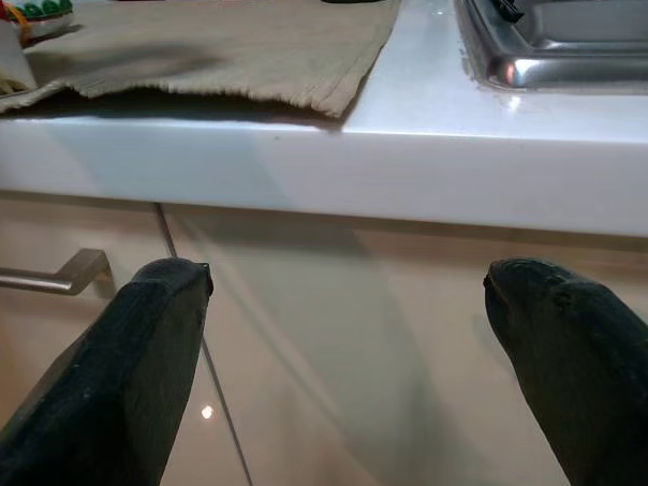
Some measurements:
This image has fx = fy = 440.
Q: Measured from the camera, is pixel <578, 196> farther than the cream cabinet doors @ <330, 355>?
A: no
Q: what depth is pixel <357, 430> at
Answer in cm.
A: 28.5 cm
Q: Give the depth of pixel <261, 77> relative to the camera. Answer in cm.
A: 18.8 cm
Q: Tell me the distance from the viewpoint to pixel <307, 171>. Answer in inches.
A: 6.3 in
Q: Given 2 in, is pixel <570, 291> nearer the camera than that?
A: no
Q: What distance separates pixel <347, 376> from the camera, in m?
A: 0.252 m
